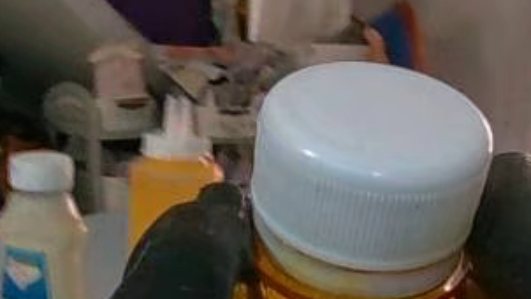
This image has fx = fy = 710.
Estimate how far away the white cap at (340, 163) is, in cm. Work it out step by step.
Real span: about 2.6 cm
Edge pixels: (256, 151), (484, 184)
Span in pixels = sqrt((484 - 256)^2 + (184 - 151)^2) = 230 px
Depth = focal length * real span / span in pixels = 710 * 2.6 / 230 = 8.0 cm
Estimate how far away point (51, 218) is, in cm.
45.9
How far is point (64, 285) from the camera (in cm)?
47.3
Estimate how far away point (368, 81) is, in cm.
8.8
